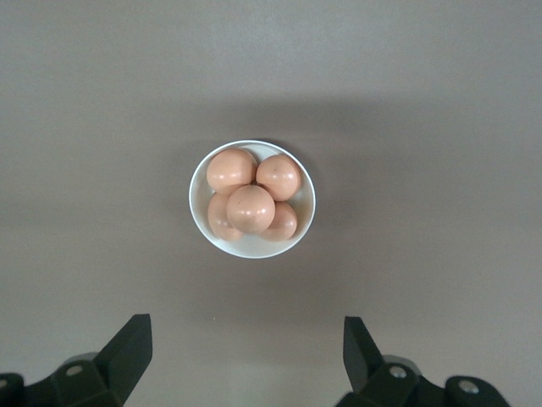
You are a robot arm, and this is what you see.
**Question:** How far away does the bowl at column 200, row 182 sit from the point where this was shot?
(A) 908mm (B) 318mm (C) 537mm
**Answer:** B

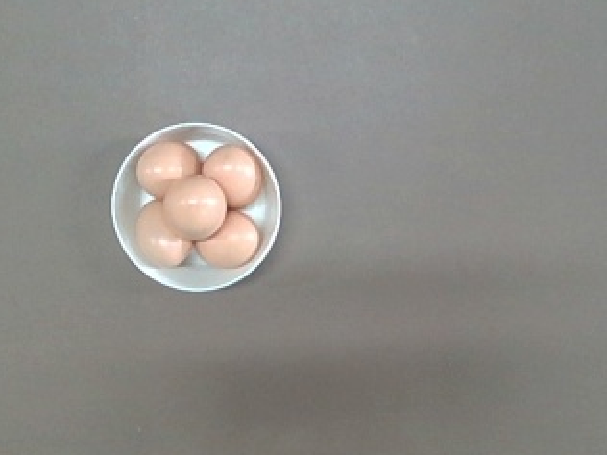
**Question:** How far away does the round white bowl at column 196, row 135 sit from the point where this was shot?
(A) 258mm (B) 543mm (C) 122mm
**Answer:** B

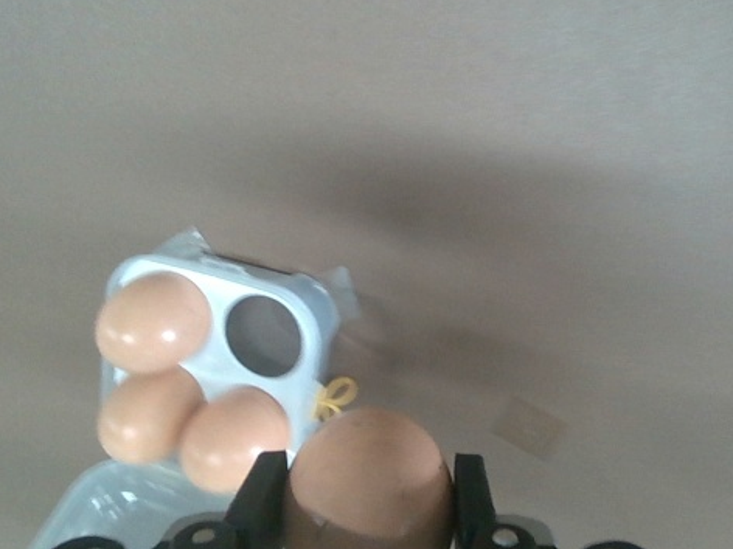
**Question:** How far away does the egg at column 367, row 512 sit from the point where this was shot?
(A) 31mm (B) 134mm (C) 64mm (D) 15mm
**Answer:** B

